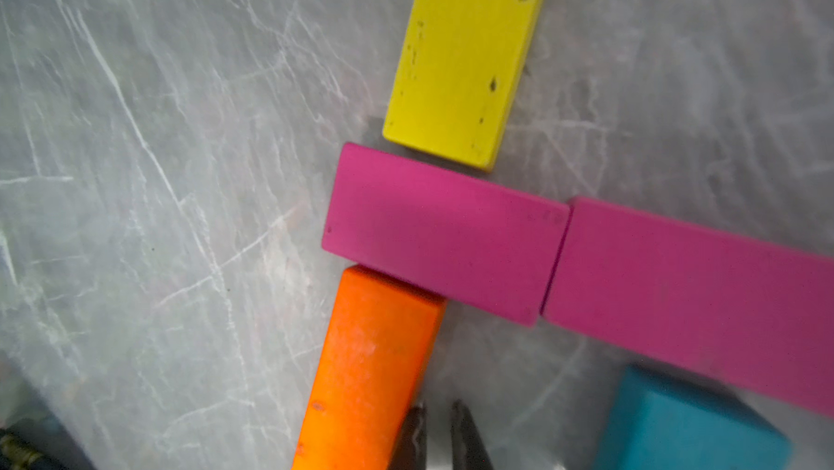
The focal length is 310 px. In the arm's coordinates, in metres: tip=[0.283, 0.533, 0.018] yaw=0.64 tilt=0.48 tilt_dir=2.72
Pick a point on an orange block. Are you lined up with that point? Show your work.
Orange block: pixel (365, 398)
Going straight down, the gripper lands at: (430, 420)
Gap right in the image ~ -0.015 m
Gap up in the image ~ 0.011 m
Image right, in the arm's axes = (cos(yaw), sin(yaw)) = (cos(0.64), sin(0.64)) = (0.802, 0.597)
Image up, in the arm's axes = (-sin(yaw), cos(yaw)) = (-0.597, 0.802)
Move = gap right * image right + gap up * image up = -0.015 * (0.802, 0.597) + 0.011 * (-0.597, 0.802) = (-0.019, 0.000) m
Target = tip + move = (0.283, 0.533) + (-0.019, 0.000) = (0.264, 0.533) m
Length of the move = sqrt((-0.019)**2 + 0.000**2) = 0.019 m
Lined up (within 0.02 m)? 0.019 < 0.02, so yes
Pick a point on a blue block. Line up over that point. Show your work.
Blue block: pixel (679, 456)
Going straight down, the gripper lands at: (430, 420)
Gap right in the image ~ 0.060 m
Gap up in the image ~ 0.008 m (measured parallel to the ground, though from here the point appears below the landing spot)
Image right, in the arm's axes = (cos(yaw), sin(yaw)) = (cos(0.64), sin(0.64)) = (0.802, 0.597)
Image up, in the arm's axes = (-sin(yaw), cos(yaw)) = (-0.597, 0.802)
Move = gap right * image right + gap up * image up = 0.060 * (0.802, 0.597) + 0.008 * (-0.597, 0.802) = (0.043, 0.042) m
Target = tip + move = (0.283, 0.533) + (0.043, 0.042) = (0.326, 0.575) m
Length of the move = sqrt(0.043**2 + 0.042**2) = 0.060 m
Lined up to begin with (within 0.02 m)? 0.060 >= 0.02, so no
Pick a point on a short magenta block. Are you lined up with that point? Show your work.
Short magenta block: pixel (442, 235)
Going straight down, the gripper lands at: (430, 420)
Gap right in the image ~ 0.006 m
Gap up in the image ~ 0.054 m
Image right, in the arm's axes = (cos(yaw), sin(yaw)) = (cos(0.64), sin(0.64)) = (0.802, 0.597)
Image up, in the arm's axes = (-sin(yaw), cos(yaw)) = (-0.597, 0.802)
Move = gap right * image right + gap up * image up = 0.006 * (0.802, 0.597) + 0.054 * (-0.597, 0.802) = (-0.027, 0.047) m
Target = tip + move = (0.283, 0.533) + (-0.027, 0.047) = (0.256, 0.580) m
Length of the move = sqrt((-0.027)**2 + 0.047**2) = 0.054 m
Lined up (within 0.02 m)? 0.054 >= 0.02, so no
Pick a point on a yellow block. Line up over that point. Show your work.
Yellow block: pixel (463, 65)
Going straight down, the gripper lands at: (430, 420)
Gap right in the image ~ 0.012 m
Gap up in the image ~ 0.091 m
Image right, in the arm's axes = (cos(yaw), sin(yaw)) = (cos(0.64), sin(0.64)) = (0.802, 0.597)
Image up, in the arm's axes = (-sin(yaw), cos(yaw)) = (-0.597, 0.802)
Move = gap right * image right + gap up * image up = 0.012 * (0.802, 0.597) + 0.091 * (-0.597, 0.802) = (-0.045, 0.080) m
Target = tip + move = (0.283, 0.533) + (-0.045, 0.080) = (0.238, 0.613) m
Length of the move = sqrt((-0.045)**2 + 0.080**2) = 0.092 m
Lined up to begin with (within 0.02 m)? 0.092 >= 0.02, so no
